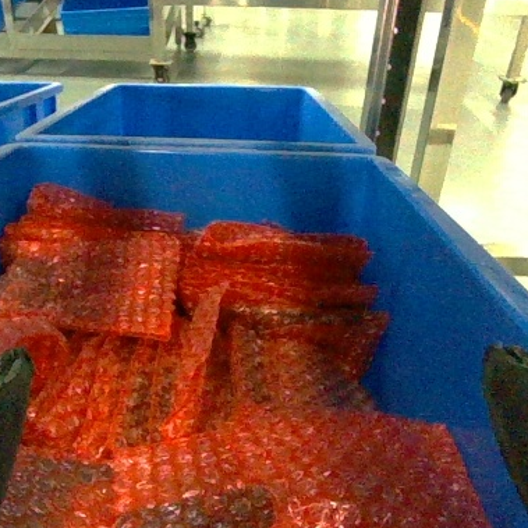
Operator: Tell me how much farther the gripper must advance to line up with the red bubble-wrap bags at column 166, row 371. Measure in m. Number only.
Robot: 0.173
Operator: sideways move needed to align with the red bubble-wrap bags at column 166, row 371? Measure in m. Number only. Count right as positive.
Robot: -0.034
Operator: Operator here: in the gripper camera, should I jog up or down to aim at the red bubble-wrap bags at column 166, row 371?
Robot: down
